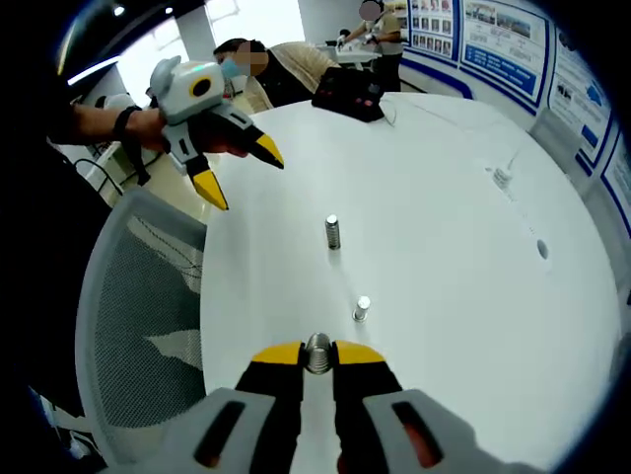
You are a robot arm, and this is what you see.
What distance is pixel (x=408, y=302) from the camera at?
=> 8.8 in
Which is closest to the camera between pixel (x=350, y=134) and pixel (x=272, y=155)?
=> Pixel (x=272, y=155)
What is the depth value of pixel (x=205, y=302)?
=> 10.0 in
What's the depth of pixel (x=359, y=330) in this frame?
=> 8.5 in
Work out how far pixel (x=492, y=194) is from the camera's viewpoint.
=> 11.5 in
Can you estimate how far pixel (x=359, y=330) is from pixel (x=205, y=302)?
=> 8.3 in
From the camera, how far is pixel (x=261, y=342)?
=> 8.7 in
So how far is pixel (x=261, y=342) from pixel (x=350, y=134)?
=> 17.3 in
